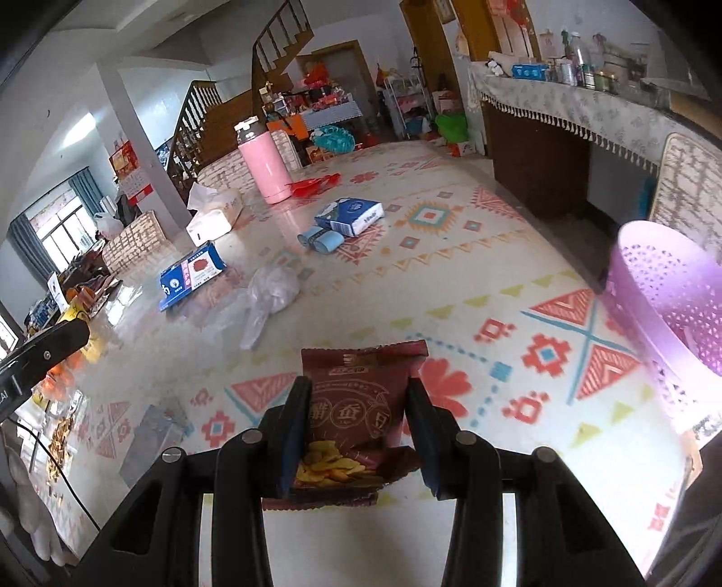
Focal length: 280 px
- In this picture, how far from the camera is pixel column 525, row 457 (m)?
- roughly 0.066 m
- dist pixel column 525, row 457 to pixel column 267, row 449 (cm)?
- roughly 7.9 cm
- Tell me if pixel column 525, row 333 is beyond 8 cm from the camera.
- yep
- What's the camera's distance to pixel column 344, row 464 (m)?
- roughly 0.090 m
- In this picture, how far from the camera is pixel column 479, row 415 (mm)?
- roughly 141 mm
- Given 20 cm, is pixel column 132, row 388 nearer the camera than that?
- nope
